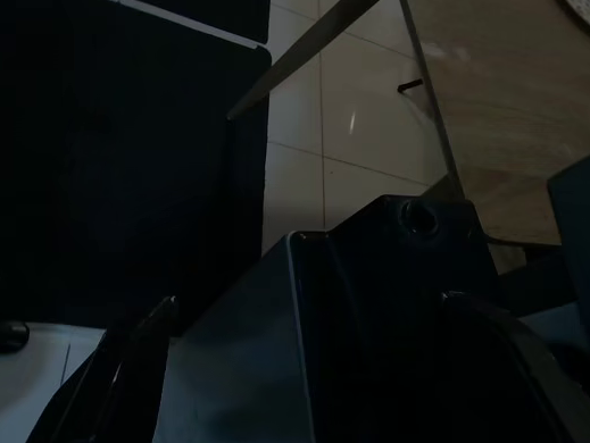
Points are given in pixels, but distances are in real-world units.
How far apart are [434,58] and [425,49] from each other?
0.045 feet

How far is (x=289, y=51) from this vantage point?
3.169ft

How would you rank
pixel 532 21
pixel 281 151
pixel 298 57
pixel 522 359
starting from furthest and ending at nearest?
1. pixel 281 151
2. pixel 298 57
3. pixel 532 21
4. pixel 522 359

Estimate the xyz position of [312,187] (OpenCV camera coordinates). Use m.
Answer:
(0.043, -0.088, 1.215)

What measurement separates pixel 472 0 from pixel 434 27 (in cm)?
11.0

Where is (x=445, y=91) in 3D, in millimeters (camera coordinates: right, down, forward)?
(153, -133, 481)

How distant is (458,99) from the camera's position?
1.594 ft

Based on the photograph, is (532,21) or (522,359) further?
(532,21)

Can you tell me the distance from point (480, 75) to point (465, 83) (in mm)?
34

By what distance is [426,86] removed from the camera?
0.48 meters

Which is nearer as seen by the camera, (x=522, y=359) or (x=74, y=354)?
(x=522, y=359)

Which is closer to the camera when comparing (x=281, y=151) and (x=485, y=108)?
(x=485, y=108)

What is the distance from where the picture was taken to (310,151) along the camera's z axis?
49.92 inches

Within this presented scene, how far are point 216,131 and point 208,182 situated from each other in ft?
0.49

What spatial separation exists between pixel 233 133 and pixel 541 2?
69.0 centimetres

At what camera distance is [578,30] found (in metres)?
0.69

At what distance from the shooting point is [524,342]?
8.4 cm

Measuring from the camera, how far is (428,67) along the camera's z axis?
0.48m

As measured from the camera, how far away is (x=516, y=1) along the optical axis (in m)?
0.64

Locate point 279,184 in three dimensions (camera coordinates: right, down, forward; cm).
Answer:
(-4.1, -9.3, 116.8)

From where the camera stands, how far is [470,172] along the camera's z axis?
44.4 cm

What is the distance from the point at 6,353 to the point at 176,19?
89.4 cm

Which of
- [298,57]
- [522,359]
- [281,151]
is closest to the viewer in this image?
[522,359]
